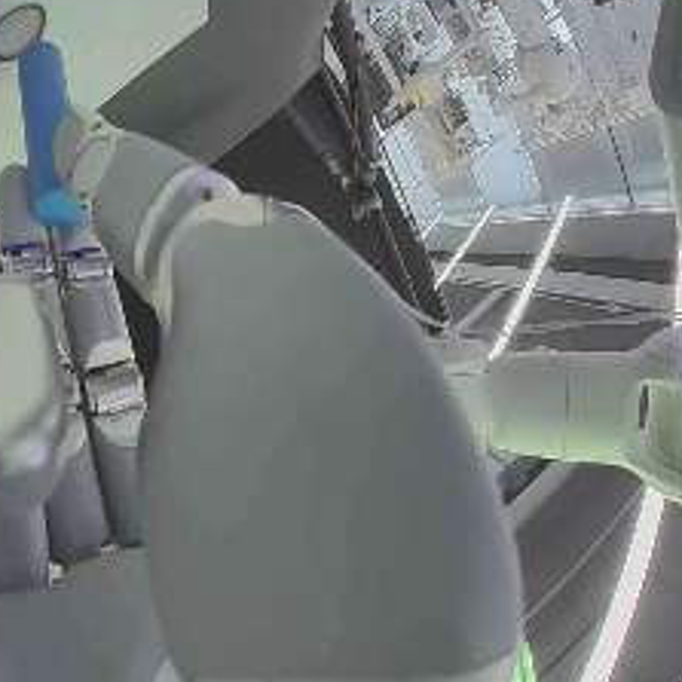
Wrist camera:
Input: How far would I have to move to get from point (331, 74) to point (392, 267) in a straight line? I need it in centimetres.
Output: 29.6 cm
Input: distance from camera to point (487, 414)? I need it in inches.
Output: 17.3 in
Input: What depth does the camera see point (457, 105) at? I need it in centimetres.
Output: 320.3 cm
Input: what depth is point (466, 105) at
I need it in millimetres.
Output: 3254 mm
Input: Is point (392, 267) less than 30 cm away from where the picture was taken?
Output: no
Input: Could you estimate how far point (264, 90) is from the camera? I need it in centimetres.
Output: 45.4 cm
